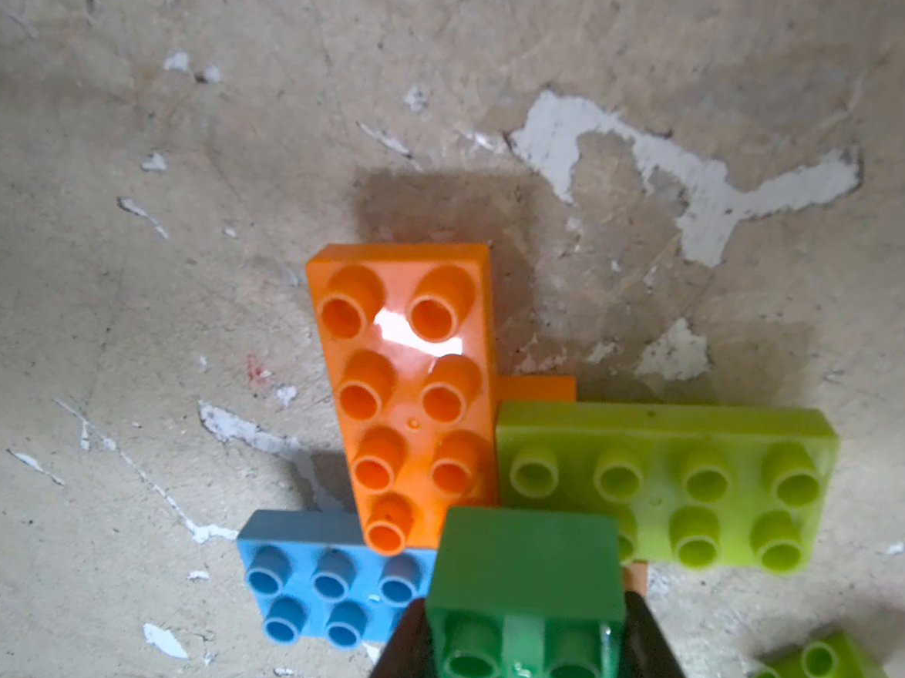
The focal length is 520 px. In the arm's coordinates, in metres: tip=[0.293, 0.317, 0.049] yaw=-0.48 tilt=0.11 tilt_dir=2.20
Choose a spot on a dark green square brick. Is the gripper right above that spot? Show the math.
Dark green square brick: pixel (524, 621)
Spot straight below the gripper: (520, 625)
Error right in the picture ~ 0.001 m
Error up in the picture ~ 0.012 m
Picture right, in the arm's axes = (cos(yaw), sin(yaw)) = (cos(-0.48), sin(-0.48)) = (0.887, -0.462)
Picture up, in the arm's axes = (-sin(yaw), cos(yaw)) = (0.462, 0.887)
Move = error right * picture right + error up * picture up = 0.001 * (0.887, -0.462) + 0.012 * (0.462, 0.887) = (0.006, 0.010) m
Goal = tip + move = (0.293, 0.317) + (0.006, 0.010) = (0.299, 0.327) m
Length of the move = sqrt(0.006**2 + 0.010**2) = 0.012 m
Lined up (within 0.02 m)? 0.012 < 0.02, so yes
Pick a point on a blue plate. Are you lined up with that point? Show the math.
Blue plate: pixel (324, 582)
Spot straight below the gripper: (520, 625)
Error right in the picture ~ -0.048 m
Error up in the picture ~ -0.015 m, after correcting for the viewing angle (in raw pixels, the point is above the landing spot)
Picture right, in the arm's axes = (cos(yaw), sin(yaw)) = (cos(-0.48), sin(-0.48)) = (0.887, -0.462)
Picture up, in the arm's axes = (-sin(yaw), cos(yaw)) = (0.462, 0.887)
Move = error right * picture right + error up * picture up = -0.048 * (0.887, -0.462) + (-0.015) * (0.462, 0.887) = (-0.050, 0.009) m
Goal = tip + move = (0.293, 0.317) + (-0.050, 0.009) = (0.243, 0.326) m
Length of the move = sqrt((-0.050)**2 + 0.009**2) = 0.051 m
Lined up (within 0.02 m)? 0.051 >= 0.02, so no
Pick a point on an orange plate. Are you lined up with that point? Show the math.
Orange plate: pixel (405, 382)
Spot straight below the gripper: (520, 625)
Error right in the picture ~ -0.024 m
Error up in the picture ~ 0.037 m
Picture right, in the arm's axes = (cos(yaw), sin(yaw)) = (cos(-0.48), sin(-0.48)) = (0.887, -0.462)
Picture up, in the arm's axes = (-sin(yaw), cos(yaw)) = (0.462, 0.887)
Move = error right * picture right + error up * picture up = -0.024 * (0.887, -0.462) + 0.037 * (0.462, 0.887) = (-0.004, 0.044) m
Goal = tip + move = (0.293, 0.317) + (-0.004, 0.044) = (0.289, 0.361) m
Length of the move = sqrt((-0.004)**2 + 0.044**2) = 0.044 m
Lined up (within 0.02 m)? 0.044 >= 0.02, so no
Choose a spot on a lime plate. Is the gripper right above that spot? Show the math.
Lime plate: pixel (662, 481)
Spot straight below the gripper: (520, 625)
Error right in the picture ~ 0.025 m
Error up in the picture ~ 0.020 m
Picture right, in the arm's axes = (cos(yaw), sin(yaw)) = (cos(-0.48), sin(-0.48)) = (0.887, -0.462)
Picture up, in the arm's axes = (-sin(yaw), cos(yaw)) = (0.462, 0.887)
Move = error right * picture right + error up * picture up = 0.025 * (0.887, -0.462) + 0.020 * (0.462, 0.887) = (0.031, 0.006) m
Goal = tip + move = (0.293, 0.317) + (0.031, 0.006) = (0.324, 0.323) m
Length of the move = sqrt(0.031**2 + 0.006**2) = 0.032 m
Lined up (within 0.02 m)? 0.032 >= 0.02, so no
